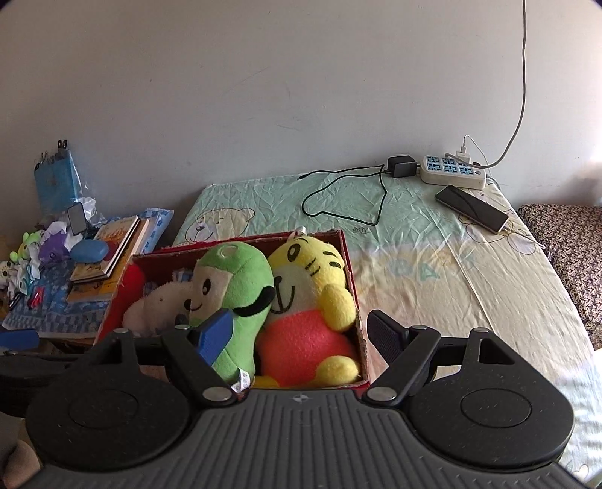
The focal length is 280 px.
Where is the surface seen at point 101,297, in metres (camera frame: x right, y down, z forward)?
(-0.420, 0.111, 0.471)

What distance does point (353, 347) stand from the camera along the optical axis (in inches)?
9.27

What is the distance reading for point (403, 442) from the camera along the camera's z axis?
0.04 meters

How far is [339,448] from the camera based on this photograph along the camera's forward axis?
41 mm

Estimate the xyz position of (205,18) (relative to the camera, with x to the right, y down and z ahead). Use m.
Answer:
(-0.215, -0.502, 0.446)

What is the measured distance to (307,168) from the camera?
0.71 meters

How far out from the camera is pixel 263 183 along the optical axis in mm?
703

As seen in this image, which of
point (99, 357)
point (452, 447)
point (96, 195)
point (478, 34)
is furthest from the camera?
point (96, 195)

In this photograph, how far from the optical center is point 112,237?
23.19 inches

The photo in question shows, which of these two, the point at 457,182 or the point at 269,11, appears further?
the point at 457,182

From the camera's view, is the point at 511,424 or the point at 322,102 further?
the point at 322,102

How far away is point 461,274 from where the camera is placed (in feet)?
1.34

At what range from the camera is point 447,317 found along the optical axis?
0.36 m

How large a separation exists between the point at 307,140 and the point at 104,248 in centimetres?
55.0

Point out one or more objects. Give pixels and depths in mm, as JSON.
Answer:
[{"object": "bedsheet", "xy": [432, 271], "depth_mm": 425}, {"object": "box", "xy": [347, 271], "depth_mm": 282}]

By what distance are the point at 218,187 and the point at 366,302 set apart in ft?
1.67

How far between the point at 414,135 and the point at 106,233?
0.83m

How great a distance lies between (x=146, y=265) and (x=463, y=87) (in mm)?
770
